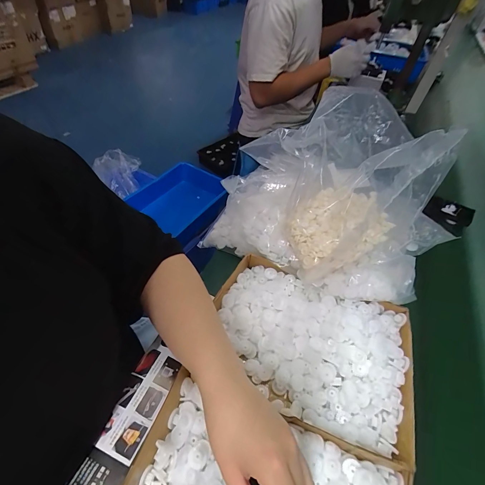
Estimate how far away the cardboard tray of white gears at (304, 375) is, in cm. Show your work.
Opposite edges: (214, 303), (412, 374)
Actual span ~ 29.9 cm
Span in the image = sqrt((412 - 214)**2 + (374 - 303)**2) = 210 px
Focal length ~ 280 px
Distance = focal length * actual span / span in the image = 280 * 29.9 / 210 = 39.9 cm
